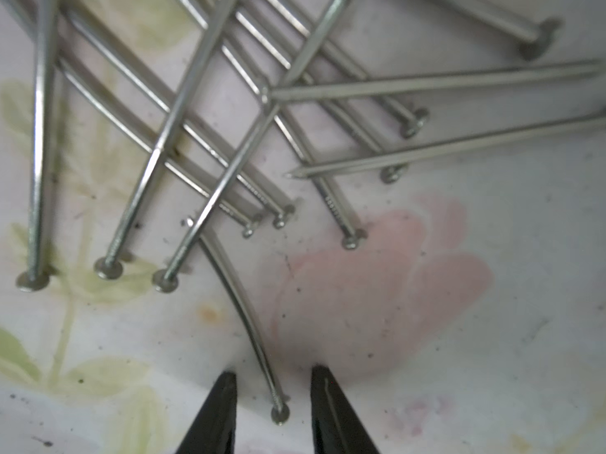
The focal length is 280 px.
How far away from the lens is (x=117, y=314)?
77 millimetres

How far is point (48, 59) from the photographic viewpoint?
0.050 m

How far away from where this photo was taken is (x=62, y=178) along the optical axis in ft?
0.198

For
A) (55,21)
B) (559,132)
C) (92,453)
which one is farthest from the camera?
(92,453)

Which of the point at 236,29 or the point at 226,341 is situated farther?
the point at 226,341

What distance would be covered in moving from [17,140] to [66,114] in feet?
0.046

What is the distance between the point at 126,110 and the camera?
0.186 ft

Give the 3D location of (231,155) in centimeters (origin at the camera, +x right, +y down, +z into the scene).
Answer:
(-1.7, -1.6, 6.4)

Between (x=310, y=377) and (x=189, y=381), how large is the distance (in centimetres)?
4.2

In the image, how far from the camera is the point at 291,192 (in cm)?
6.9

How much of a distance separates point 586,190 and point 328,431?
0.087 m

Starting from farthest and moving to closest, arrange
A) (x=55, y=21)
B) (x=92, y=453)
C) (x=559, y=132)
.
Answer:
(x=92, y=453), (x=559, y=132), (x=55, y=21)

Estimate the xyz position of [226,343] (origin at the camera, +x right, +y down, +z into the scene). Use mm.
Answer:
(-25, 35, 86)

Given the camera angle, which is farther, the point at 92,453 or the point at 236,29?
the point at 92,453

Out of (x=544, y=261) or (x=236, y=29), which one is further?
(x=544, y=261)

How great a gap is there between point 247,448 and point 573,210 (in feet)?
0.426

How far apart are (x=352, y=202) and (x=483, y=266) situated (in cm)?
4.3

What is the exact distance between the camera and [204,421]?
68mm

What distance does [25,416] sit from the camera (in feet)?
0.296

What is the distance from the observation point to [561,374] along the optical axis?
0.108 meters

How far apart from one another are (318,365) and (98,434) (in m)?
0.089

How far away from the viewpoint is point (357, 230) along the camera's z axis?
75 millimetres

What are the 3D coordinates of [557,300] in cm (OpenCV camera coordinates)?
(7.6, 2.1, 9.3)
